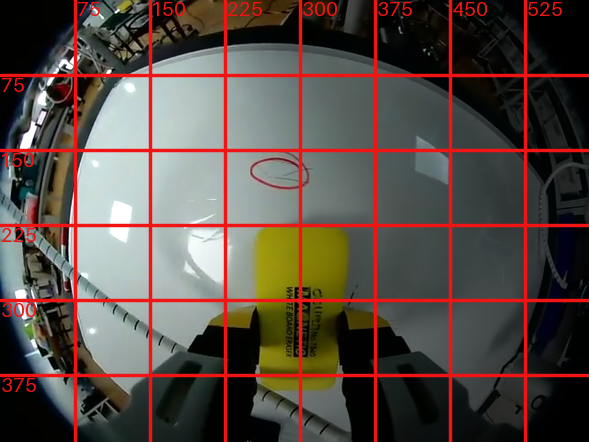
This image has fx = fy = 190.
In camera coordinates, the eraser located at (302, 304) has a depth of 4 in.
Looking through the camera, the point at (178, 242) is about 6 in away.
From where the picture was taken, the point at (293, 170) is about 6 in away.
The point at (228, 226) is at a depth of 6 in.
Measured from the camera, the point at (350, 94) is 6 in away.
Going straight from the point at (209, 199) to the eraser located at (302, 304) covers 4 in.
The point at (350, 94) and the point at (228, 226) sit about 6 in from each other.
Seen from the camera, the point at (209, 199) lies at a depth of 6 in.
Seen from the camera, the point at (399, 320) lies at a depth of 5 in.
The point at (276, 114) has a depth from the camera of 6 in.
